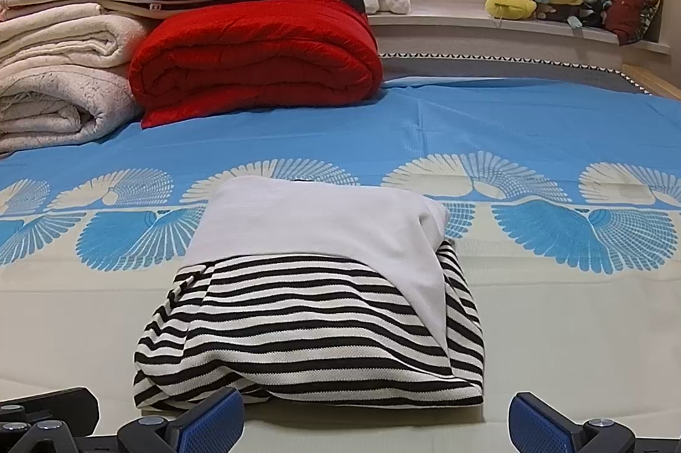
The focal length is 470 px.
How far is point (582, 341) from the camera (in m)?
0.395
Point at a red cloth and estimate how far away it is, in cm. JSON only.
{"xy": [289, 52], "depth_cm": 85.5}
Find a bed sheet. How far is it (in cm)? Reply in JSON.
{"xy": [651, 283], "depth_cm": 45.4}
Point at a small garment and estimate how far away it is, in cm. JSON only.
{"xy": [317, 292], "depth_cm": 35.4}
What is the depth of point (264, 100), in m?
0.939
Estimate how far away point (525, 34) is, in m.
1.244
